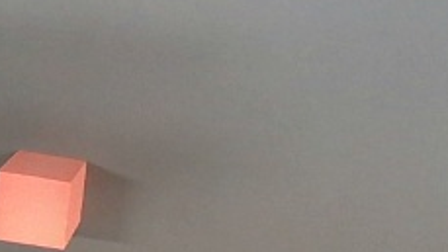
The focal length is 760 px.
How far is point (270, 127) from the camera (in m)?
0.656
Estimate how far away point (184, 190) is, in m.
0.674
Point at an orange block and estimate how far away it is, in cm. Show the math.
Location: (38, 210)
Edge pixels: (30, 245), (45, 154)
Apparent size = sqrt((45 - 30)**2 + (245 - 154)**2) = 92 px
Physical size ~ 7.9 cm
Depth = focal length * physical size / apparent size = 760 * 7.9 / 92 = 65.3 cm
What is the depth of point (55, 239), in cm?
62.8
